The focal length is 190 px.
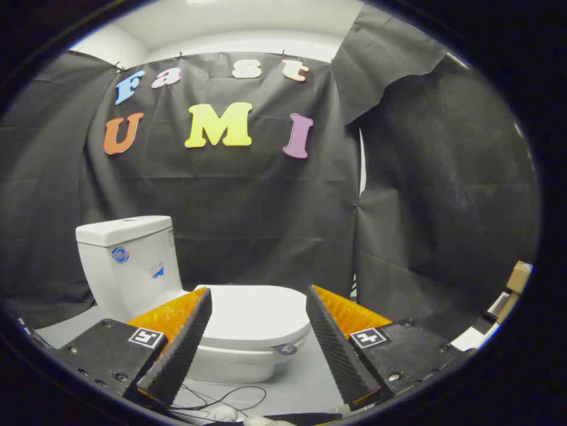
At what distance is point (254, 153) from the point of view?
3.492 ft

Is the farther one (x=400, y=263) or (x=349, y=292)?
(x=349, y=292)

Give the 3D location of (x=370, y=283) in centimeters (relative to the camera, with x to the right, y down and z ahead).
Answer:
(49.4, 43.9, 91.5)

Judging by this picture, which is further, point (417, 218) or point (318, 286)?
point (318, 286)

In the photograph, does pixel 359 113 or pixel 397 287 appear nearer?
pixel 397 287

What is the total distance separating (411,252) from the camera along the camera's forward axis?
0.678m

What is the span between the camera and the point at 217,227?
42.85 inches

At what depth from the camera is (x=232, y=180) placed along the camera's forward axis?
106.4 centimetres

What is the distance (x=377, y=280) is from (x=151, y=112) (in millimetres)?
1837

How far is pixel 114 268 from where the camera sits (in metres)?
0.271

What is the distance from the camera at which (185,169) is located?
1.001 metres

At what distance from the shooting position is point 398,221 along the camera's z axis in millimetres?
777

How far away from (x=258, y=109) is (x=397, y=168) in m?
0.884

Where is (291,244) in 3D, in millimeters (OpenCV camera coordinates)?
(52, 223, 1165)

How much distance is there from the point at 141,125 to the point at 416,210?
5.519 feet

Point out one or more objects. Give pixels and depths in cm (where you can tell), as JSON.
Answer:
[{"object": "white toilet", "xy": [150, 272], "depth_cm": 42.9}, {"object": "bare grey floor", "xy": [298, 378]}, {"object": "lid", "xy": [254, 310]}]

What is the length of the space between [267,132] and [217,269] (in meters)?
1.035

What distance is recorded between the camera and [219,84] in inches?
36.68
